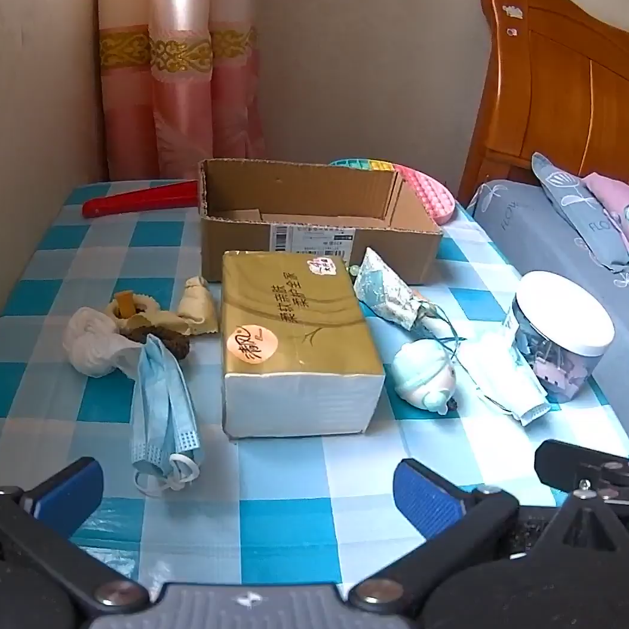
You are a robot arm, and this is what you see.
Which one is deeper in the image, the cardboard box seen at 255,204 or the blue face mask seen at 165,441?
The cardboard box is more distant.
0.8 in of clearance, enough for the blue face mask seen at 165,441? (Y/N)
N
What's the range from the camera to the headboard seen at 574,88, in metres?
The headboard seen at 574,88 sits about 0.848 m away.
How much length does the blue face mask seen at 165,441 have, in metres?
Best guess, 0.090 m.
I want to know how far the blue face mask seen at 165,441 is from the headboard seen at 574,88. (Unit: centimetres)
Close to 142.4 cm.
